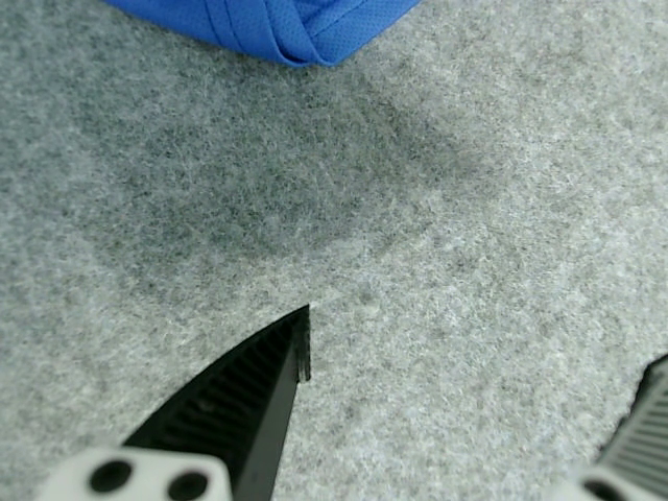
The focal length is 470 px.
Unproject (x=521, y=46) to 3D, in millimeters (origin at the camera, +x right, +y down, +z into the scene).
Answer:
(68, -75, 173)

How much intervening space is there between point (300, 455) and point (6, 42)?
0.477ft

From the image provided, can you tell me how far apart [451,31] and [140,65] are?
104 millimetres

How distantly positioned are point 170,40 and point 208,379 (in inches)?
3.98

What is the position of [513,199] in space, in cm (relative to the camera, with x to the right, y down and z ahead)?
(6.4, -1.9, 17.0)

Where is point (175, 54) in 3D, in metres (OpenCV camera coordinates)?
(-0.047, -0.058, 0.140)

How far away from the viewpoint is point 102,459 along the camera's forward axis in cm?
7.3

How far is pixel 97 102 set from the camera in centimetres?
13.4

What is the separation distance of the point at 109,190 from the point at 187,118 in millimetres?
31

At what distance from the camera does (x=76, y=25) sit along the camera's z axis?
0.438 ft

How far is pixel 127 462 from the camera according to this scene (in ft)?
0.239

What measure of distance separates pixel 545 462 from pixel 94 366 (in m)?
0.153

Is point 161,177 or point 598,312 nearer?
point 161,177

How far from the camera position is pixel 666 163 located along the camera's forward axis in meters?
0.189

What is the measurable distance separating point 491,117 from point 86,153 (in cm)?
13.2

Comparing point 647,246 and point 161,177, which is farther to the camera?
point 647,246

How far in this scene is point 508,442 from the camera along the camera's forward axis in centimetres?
16.5

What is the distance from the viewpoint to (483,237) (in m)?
0.166

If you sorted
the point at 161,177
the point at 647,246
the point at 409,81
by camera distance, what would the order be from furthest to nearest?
the point at 647,246 → the point at 409,81 → the point at 161,177

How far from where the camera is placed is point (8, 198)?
0.128 metres

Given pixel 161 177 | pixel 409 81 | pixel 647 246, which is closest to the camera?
pixel 161 177

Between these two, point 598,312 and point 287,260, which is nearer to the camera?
point 287,260

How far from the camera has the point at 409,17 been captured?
0.529 feet
